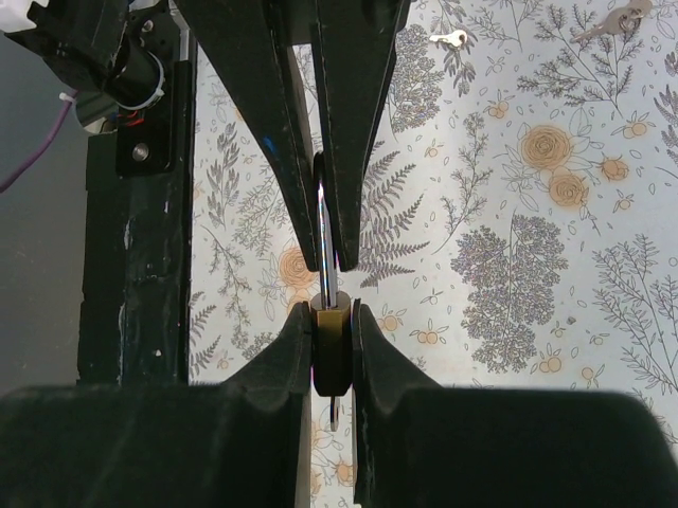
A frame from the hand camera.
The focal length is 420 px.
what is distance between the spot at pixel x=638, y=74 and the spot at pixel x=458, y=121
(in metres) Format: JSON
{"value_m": 0.147}
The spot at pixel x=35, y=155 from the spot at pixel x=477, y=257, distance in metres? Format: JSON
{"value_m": 0.506}
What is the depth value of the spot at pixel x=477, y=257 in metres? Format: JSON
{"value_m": 0.350}
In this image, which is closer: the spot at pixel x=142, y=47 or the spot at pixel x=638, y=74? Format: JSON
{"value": "spot at pixel x=638, y=74"}
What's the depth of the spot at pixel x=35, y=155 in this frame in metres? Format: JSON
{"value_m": 0.483}
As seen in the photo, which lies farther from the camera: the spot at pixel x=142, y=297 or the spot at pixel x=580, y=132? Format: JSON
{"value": "spot at pixel x=142, y=297"}
